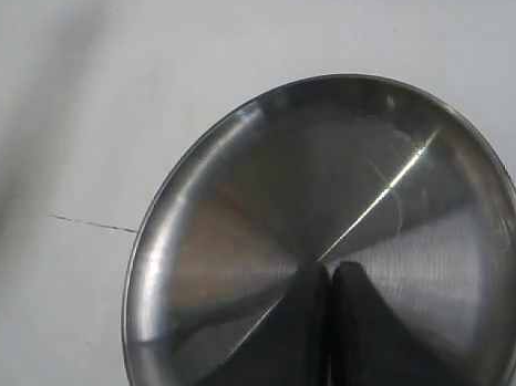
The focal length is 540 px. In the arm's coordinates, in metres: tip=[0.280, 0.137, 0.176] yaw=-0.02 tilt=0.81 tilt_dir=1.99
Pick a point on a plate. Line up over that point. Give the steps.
Plate: at (191, 233)
Spot straight below the gripper: (466, 364)
Gap right in the picture ≈ -0.180 m
Gap up in the picture ≈ 0.085 m
Picture right, in the arm's axes = (cos(yaw), sin(yaw)) = (cos(-0.02), sin(-0.02)) = (1.000, -0.020)
Picture up, in the arm's axes = (-sin(yaw), cos(yaw)) = (0.020, 1.000)
Move = gap right · picture right + gap up · picture up = -0.180 · (1.000, -0.020) + 0.085 · (0.020, 1.000) = (-0.178, 0.089) m
Target = tip + move = (0.280, 0.137) + (-0.178, 0.089) = (0.102, 0.226) m
Distance to move = √((-0.178)² + 0.089²) = 0.199 m
Lined up before the move (within 0.02 m)? 0.199 ≥ 0.02, so no
